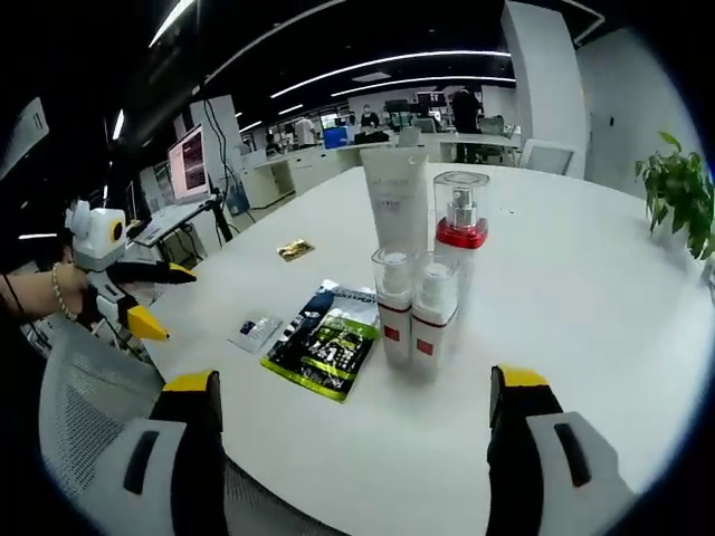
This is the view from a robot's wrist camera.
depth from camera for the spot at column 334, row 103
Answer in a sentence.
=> The spot at column 334, row 103 is at a depth of 193.5 in.
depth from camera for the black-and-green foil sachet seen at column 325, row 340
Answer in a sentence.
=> The black-and-green foil sachet seen at column 325, row 340 is at a depth of 10.4 in.
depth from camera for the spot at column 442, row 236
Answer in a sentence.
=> The spot at column 442, row 236 is at a depth of 6.6 in.
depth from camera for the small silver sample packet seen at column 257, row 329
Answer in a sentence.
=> The small silver sample packet seen at column 257, row 329 is at a depth of 11.9 in.
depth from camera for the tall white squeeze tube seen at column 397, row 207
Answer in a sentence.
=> The tall white squeeze tube seen at column 397, row 207 is at a depth of 7.4 in.
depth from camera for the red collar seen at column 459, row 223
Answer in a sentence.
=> The red collar seen at column 459, row 223 is at a depth of 6.2 in.
